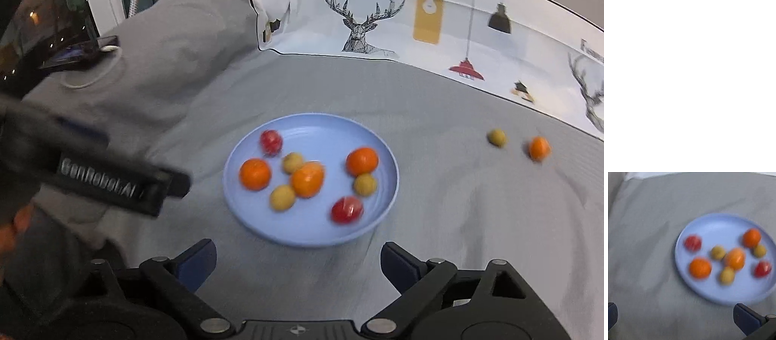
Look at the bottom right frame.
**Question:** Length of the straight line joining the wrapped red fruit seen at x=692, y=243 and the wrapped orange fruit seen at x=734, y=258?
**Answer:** about 81 millimeters

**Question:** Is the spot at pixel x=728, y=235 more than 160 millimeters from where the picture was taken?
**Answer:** yes

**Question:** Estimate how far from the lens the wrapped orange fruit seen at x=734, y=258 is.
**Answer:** about 297 millimeters

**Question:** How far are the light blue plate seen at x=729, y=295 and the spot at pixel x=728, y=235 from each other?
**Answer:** about 131 millimeters

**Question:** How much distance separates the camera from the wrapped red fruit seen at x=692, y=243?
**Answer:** about 323 millimeters

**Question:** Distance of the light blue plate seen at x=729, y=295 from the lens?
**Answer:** about 287 millimeters

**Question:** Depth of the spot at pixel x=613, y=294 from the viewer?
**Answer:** about 279 millimeters

